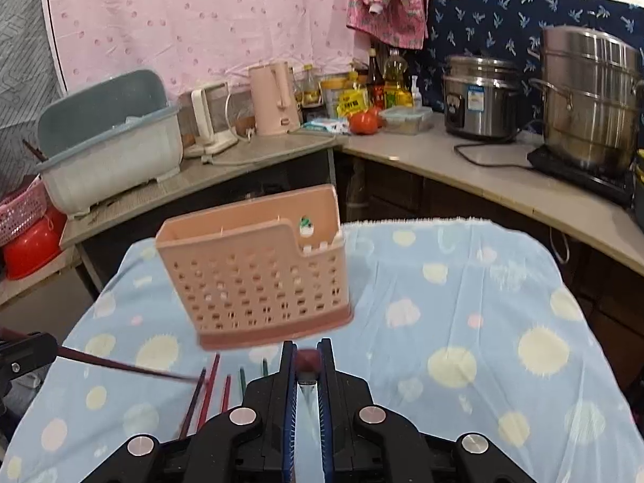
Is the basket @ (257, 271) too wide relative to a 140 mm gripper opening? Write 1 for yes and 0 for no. 1
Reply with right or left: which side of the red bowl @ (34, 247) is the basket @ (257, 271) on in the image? right
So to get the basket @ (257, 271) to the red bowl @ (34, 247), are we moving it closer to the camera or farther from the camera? farther
